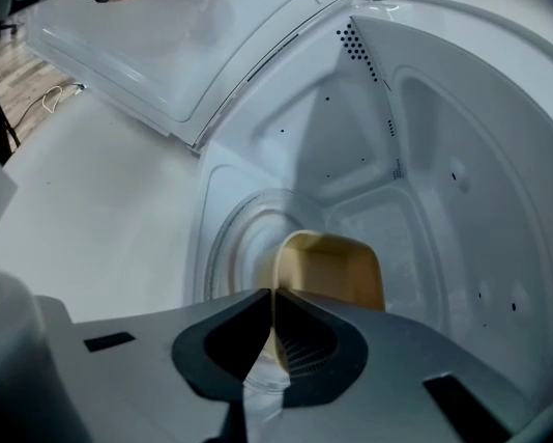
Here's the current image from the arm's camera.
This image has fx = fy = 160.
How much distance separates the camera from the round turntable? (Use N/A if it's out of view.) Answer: 13.9 cm
